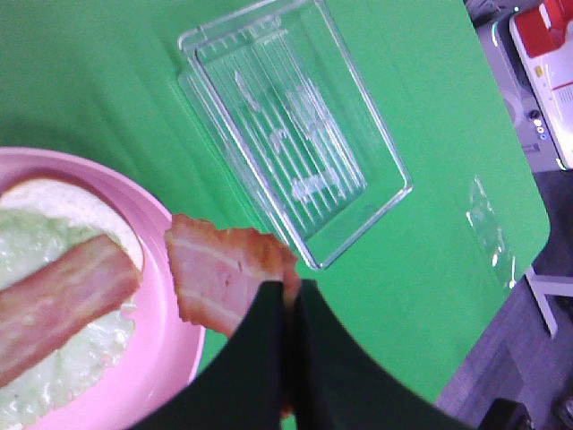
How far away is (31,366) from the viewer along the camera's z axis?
0.772ft

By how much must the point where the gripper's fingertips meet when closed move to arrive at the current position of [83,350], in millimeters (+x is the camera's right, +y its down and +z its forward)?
(-112, 55, 128)

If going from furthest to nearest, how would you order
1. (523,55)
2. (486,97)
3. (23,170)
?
(523,55), (486,97), (23,170)

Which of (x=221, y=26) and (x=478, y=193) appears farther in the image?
(x=478, y=193)

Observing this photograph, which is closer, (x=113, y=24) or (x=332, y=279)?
(x=113, y=24)

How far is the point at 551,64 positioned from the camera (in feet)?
4.884

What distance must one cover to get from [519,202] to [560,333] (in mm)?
1842

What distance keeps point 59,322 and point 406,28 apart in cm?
43.1

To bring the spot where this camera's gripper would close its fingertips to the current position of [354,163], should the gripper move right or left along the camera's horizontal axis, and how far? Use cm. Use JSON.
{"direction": "right", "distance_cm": 6.7}

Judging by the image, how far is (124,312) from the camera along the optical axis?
0.867 ft

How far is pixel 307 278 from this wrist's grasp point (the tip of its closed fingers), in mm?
266

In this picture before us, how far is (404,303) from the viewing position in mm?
446

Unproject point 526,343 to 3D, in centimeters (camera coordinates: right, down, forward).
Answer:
(101.1, 61.9, 186.3)

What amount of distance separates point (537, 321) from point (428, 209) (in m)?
1.801

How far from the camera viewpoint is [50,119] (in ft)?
0.927

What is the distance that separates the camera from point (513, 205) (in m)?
0.566

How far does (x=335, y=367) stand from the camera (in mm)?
76

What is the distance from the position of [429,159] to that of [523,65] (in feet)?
4.149

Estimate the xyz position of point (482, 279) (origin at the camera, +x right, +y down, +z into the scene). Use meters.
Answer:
(0.230, 0.099, 0.519)

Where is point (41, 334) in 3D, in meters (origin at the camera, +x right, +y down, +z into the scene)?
(-0.130, 0.074, 0.238)

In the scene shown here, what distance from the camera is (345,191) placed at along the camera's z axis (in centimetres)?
41.1

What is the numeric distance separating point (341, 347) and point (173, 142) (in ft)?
0.876

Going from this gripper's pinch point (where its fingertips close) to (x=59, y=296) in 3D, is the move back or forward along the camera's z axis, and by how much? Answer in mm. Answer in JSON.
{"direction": "forward", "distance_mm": 124}

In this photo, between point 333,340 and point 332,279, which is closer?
point 333,340

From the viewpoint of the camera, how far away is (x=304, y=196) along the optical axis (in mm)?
385

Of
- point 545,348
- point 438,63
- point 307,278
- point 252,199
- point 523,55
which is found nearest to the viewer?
point 252,199
